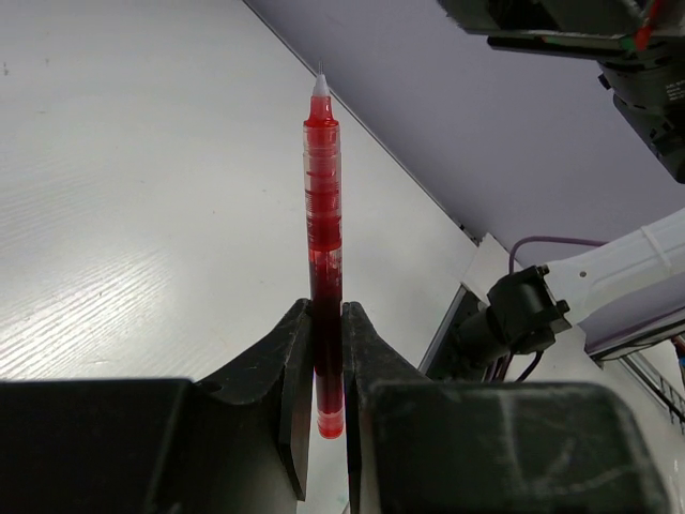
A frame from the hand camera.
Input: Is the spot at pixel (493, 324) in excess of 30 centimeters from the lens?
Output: Yes
